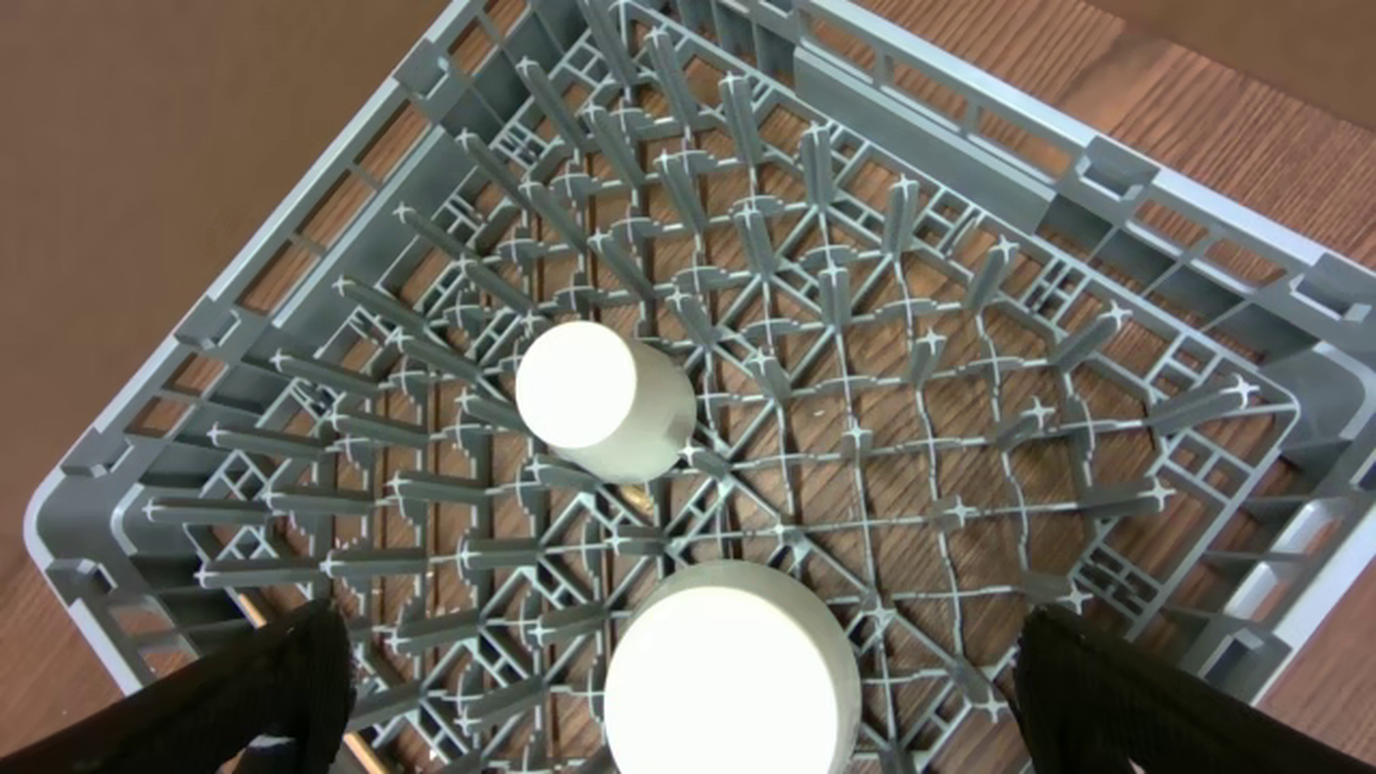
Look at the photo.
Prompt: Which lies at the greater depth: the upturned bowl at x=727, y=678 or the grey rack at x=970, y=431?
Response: The grey rack.

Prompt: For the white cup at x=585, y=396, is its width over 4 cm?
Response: Yes.

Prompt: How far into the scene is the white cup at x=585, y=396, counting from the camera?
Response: 30.6 cm.

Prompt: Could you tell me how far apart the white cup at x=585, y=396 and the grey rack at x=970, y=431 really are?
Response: 20.8 cm.

